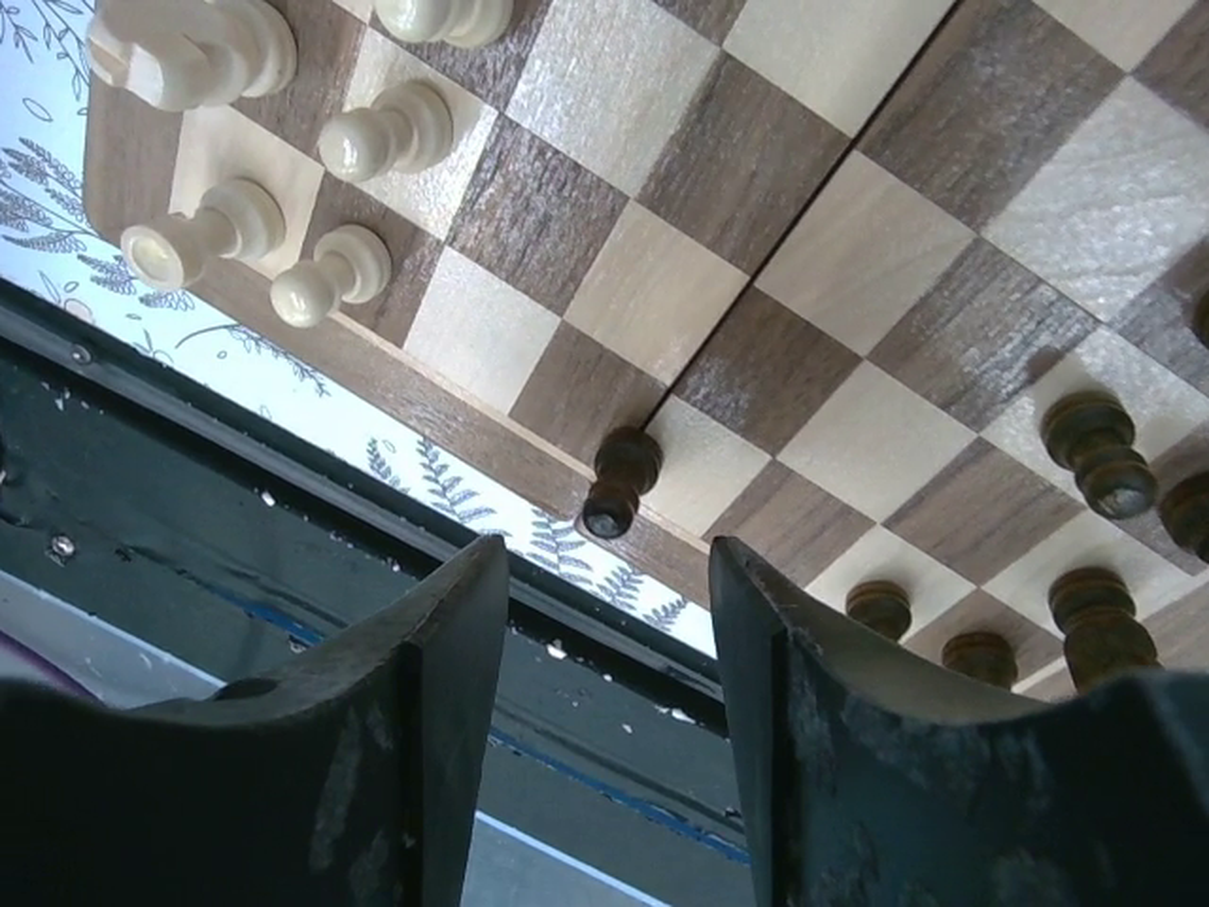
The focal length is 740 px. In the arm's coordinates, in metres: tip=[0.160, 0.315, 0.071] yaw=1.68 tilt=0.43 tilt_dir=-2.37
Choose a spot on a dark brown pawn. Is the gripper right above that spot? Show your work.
Dark brown pawn: at (628, 458)
Spot straight below the gripper: (615, 532)
Offset right in the picture ≈ -0.002 m
Offset up in the picture ≈ 0.008 m
Picture right, in the arm's axes = (cos(yaw), sin(yaw)) = (cos(1.68), sin(1.68)) = (-0.109, 0.994)
Picture up, in the arm's axes = (-sin(yaw), cos(yaw)) = (-0.994, -0.109)
Move = offset right × picture right + offset up × picture up = -0.002 × (-0.109, 0.994) + 0.008 × (-0.994, -0.109) = (-0.008, -0.003) m
Goal = tip + move = (0.160, 0.315) + (-0.008, -0.003) = (0.152, 0.312) m
Distance to move = √((-0.008)² + (-0.003)²) = 0.009 m
Lined up (within 0.02 m)? 0.009 < 0.02, so yes
